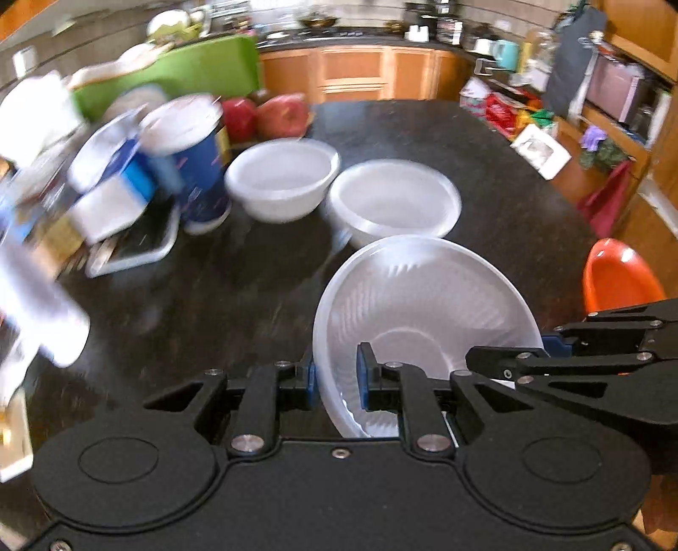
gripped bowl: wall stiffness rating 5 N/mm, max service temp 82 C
What's nearer the camera in this picture, the surface at [148, 418] or the surface at [359, 20]?
the surface at [148, 418]
From the camera's point of view, is the surface at [257, 246] or the surface at [420, 285] farther away?
the surface at [257, 246]
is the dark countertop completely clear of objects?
No, there are bowls and a lot of other items on it.
please estimate depth for the ribbed white bowl at [424, 314]
In centimetres, please.
19.1 cm
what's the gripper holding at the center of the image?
It's a translucent white plastic bowl with a ribbed inside.
Is the blue canister at [193, 170] nearer to the camera than the surface at [534, 350], or the other way round?
the surface at [534, 350]
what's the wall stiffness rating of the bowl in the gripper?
5 N/mm
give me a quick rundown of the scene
A black gripper is holding a white plastic bowl over a dark kitchen counter, with two more white bowls just behind it. The left side is cluttered with containers and packages, including a blue tub, and there are red round items near the back. Wooden cabinets and a stove area are in the background.
